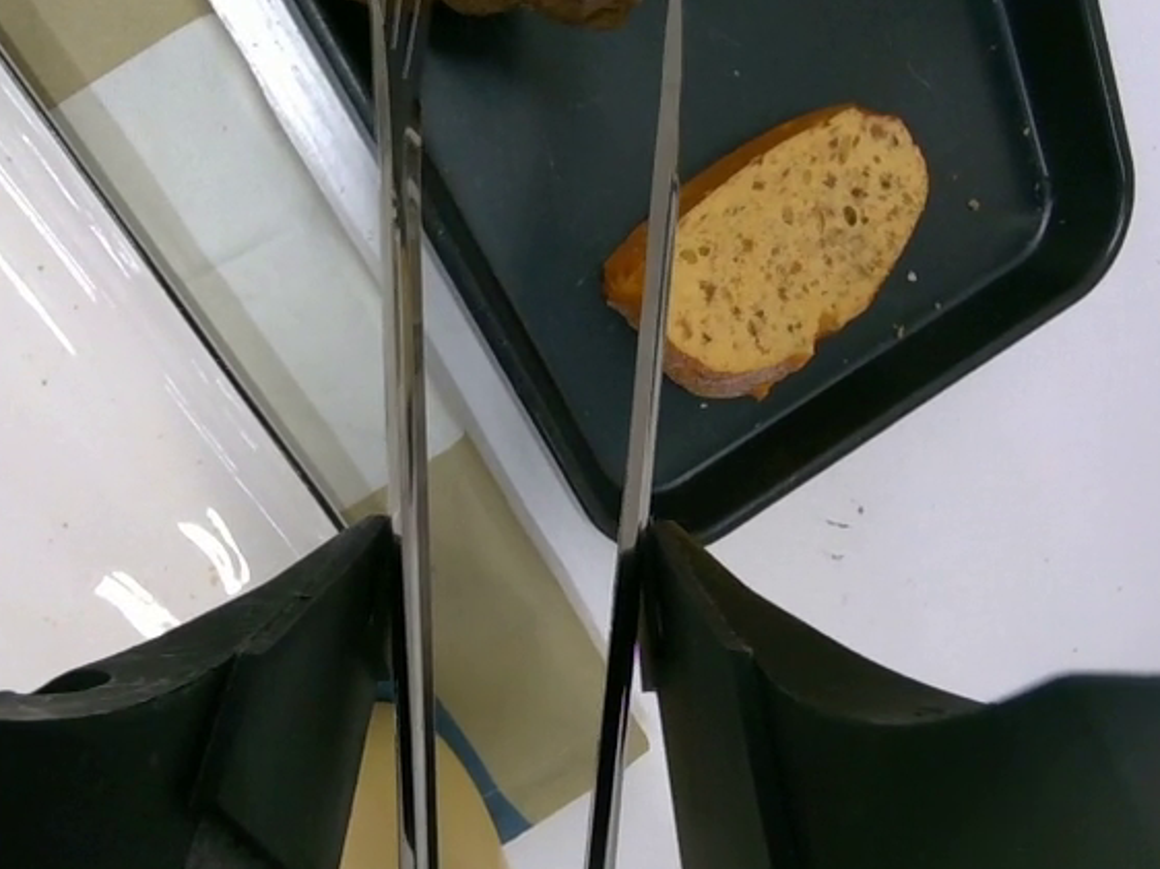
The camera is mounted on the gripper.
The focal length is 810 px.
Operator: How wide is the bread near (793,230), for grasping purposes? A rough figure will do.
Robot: ~70 millimetres
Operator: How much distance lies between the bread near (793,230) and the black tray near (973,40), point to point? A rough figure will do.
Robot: ~108 millimetres
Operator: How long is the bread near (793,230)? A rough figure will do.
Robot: ~108 millimetres
